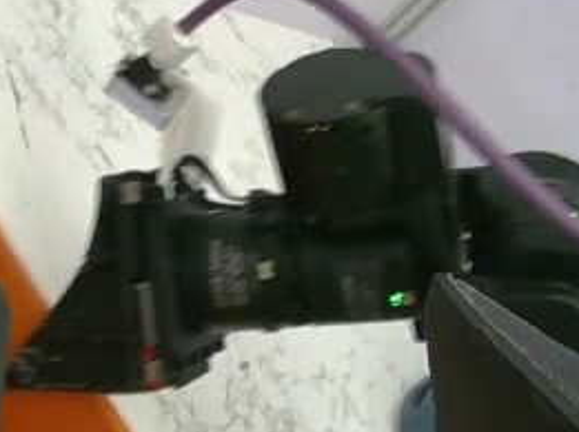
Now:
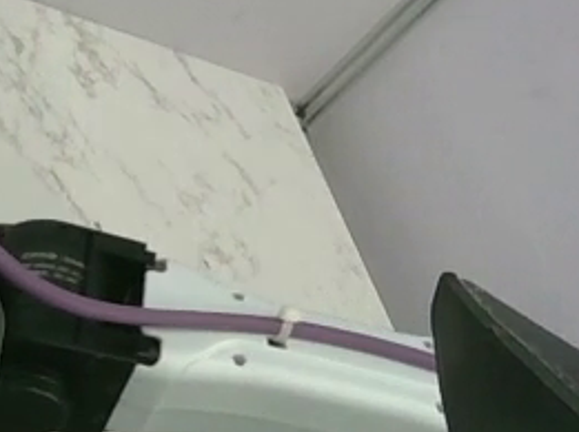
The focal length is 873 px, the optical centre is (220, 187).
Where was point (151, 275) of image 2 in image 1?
moved
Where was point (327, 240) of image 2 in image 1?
hidden
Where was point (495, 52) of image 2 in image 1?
[564, 2]
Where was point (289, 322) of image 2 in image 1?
moved
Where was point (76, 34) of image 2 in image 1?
out of view
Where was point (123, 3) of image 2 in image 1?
out of view
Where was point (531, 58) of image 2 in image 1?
out of view
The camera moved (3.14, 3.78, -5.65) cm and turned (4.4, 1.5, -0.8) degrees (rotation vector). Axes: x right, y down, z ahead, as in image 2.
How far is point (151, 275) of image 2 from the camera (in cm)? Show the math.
Same point in image 1: it moved, so can't triangulate
Depth by eye ≈ 36.3 cm
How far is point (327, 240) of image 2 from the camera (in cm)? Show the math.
Same point in image 1: hidden, so can't triangulate
Depth by eye ≈ 107.5 cm
